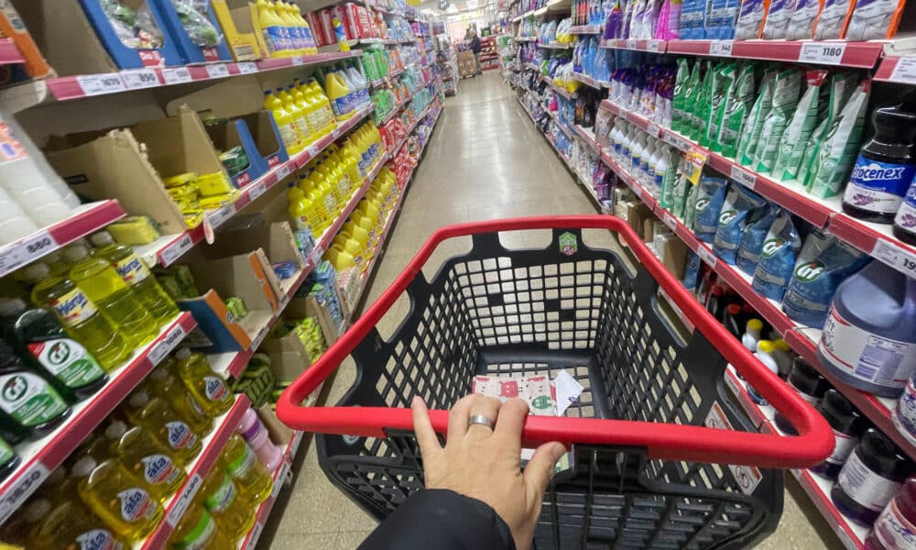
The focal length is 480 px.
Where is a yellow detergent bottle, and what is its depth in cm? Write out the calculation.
Pixel: (79, 316)
Edge pixels: (28, 266), (123, 362)
Size in the image = √((123 − 28)² + (362 − 266)²) = 135 px
Actual size ≈ 20.3 cm
Distance = focal length × actual size / size in the image = 480 × 20.3 / 135 = 72.2 cm
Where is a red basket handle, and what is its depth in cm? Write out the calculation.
Pixel: (561, 426)
Edge pixels: (327, 353), (822, 417)
Size in the image = √((822 − 327)² + (417 − 353)²) = 499 px
Actual size ≈ 49.6 cm
Distance = focal length × actual size / size in the image = 480 × 49.6 / 499 = 47.7 cm
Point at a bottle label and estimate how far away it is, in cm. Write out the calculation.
Pixel: (67, 361)
Edge pixels: (29, 344), (101, 377)
Size in the image = √((101 − 29)² + (377 − 344)²) = 79 px
Actual size ≈ 11.3 cm
Distance = focal length × actual size / size in the image = 480 × 11.3 / 79 = 68.7 cm
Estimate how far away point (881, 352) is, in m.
0.707
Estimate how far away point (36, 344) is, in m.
0.676
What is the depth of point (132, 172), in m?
0.870
